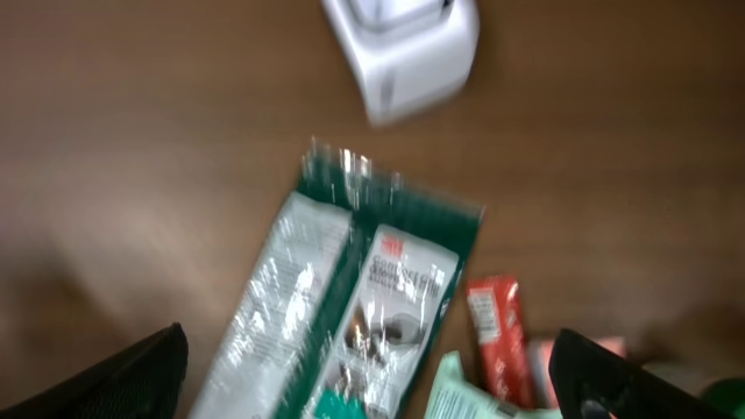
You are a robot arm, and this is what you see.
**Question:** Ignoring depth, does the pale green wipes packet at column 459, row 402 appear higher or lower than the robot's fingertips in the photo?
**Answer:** In the photo, the pale green wipes packet at column 459, row 402 appears lower than the robot's fingertips.

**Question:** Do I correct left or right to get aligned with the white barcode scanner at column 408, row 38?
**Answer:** right

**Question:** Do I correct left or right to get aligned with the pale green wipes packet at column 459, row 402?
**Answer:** right

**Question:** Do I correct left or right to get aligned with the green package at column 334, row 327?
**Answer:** left

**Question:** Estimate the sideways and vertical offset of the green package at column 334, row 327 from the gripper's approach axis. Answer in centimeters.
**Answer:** In the gripper's frame, pointing the fingers straight at the green package at column 334, row 327 calls for a shift of 2.5 cm to the left and 11.4 cm down.

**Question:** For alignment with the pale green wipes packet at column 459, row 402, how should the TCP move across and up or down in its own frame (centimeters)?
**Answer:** It's 5.3 cm to the right and 12.4 cm down in the gripper's frame.

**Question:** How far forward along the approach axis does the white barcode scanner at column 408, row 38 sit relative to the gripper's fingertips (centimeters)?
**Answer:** Approx. 20.3 cm.

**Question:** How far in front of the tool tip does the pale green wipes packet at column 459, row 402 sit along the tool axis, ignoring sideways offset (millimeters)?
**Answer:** I'd say 82 mm.

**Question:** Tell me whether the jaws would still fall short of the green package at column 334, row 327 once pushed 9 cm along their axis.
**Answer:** yep

